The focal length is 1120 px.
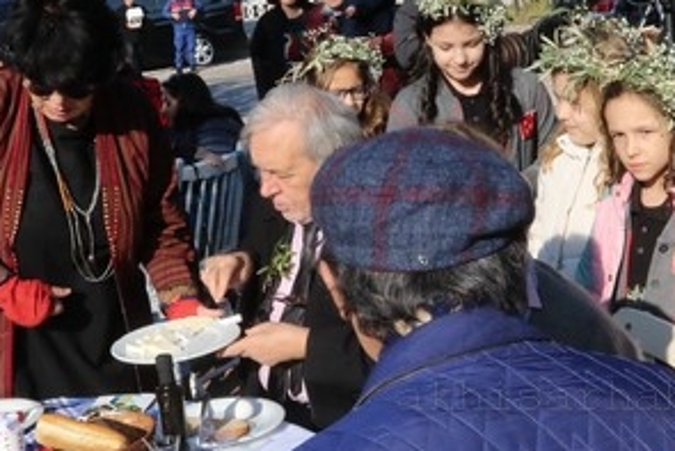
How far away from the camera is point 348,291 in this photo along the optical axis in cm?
144

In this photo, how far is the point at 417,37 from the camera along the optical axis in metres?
5.17

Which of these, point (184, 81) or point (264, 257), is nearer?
point (264, 257)

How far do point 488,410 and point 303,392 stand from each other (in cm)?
199

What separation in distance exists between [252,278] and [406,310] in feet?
7.25

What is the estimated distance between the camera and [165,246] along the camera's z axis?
3.65 m

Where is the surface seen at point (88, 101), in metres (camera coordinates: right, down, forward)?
(-0.72, -0.36, 3.32)

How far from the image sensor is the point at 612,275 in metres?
3.35

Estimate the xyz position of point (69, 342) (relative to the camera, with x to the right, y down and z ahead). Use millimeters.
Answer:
(-804, 352, 3460)

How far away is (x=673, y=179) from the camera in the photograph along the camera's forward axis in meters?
3.25

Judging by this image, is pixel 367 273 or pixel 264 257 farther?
pixel 264 257

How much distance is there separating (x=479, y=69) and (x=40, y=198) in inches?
79.4

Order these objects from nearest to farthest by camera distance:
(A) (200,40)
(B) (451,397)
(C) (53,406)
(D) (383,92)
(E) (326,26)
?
1. (B) (451,397)
2. (C) (53,406)
3. (D) (383,92)
4. (E) (326,26)
5. (A) (200,40)

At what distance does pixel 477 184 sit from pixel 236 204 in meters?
5.29

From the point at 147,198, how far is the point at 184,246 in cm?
20

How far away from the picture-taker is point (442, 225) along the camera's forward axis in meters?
1.38

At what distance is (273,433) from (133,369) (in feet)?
3.35

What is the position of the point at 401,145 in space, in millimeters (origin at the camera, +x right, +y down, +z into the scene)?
(85, -106, 1484)

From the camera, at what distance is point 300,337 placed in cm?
279

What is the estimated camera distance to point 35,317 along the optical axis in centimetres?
326

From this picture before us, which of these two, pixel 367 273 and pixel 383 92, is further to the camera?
pixel 383 92

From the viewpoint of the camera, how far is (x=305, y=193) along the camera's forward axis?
307cm

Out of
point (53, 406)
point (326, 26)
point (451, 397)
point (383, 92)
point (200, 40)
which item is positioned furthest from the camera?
point (200, 40)
